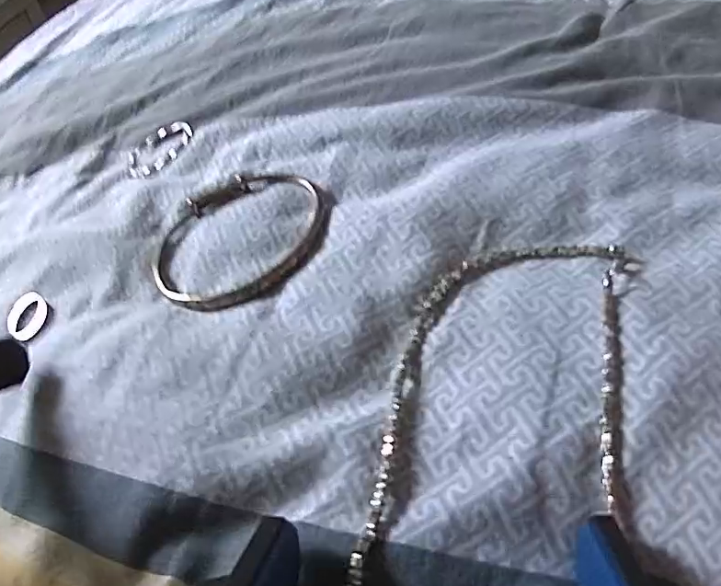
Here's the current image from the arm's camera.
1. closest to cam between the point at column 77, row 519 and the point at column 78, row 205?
the point at column 77, row 519
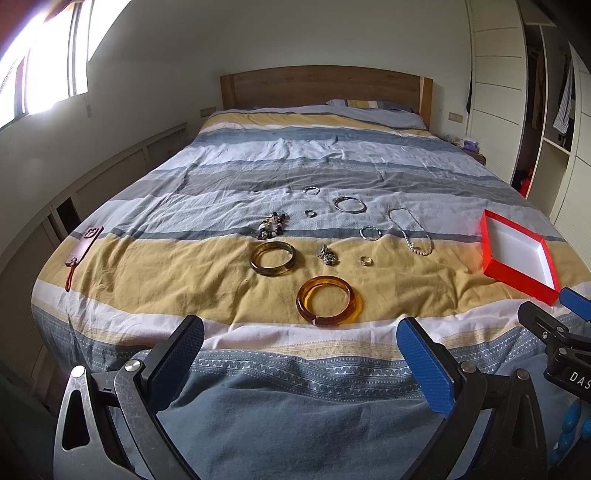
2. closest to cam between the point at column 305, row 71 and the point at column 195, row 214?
the point at column 195, row 214
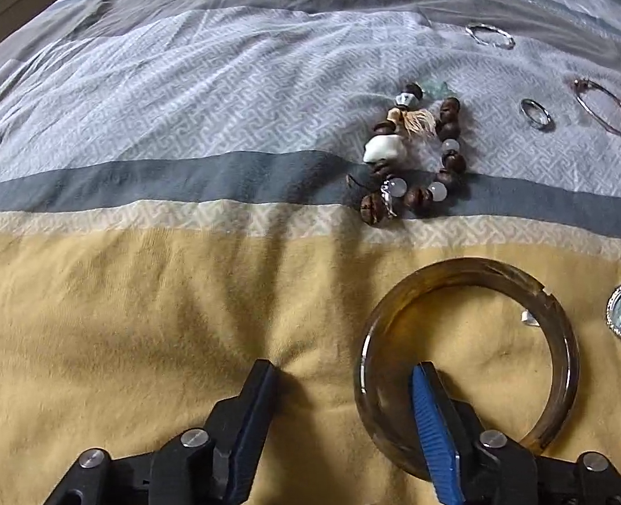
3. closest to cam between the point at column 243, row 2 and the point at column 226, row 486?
the point at column 226, row 486
